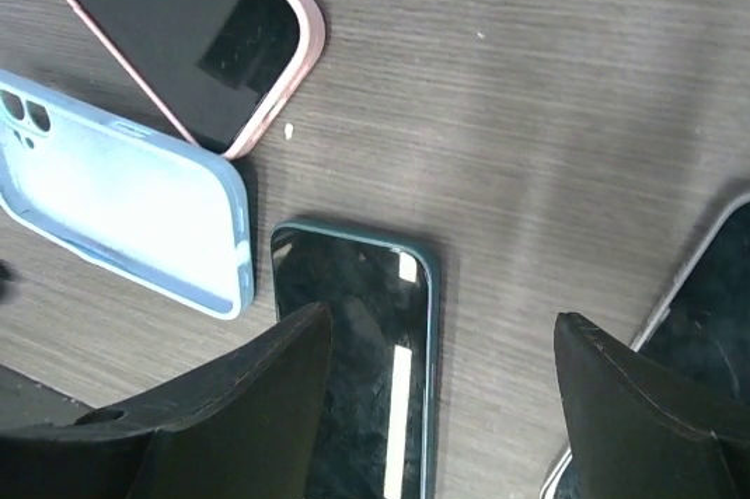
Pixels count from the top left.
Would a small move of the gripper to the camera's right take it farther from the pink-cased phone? Yes.
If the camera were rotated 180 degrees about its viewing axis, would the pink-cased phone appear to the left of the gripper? No.
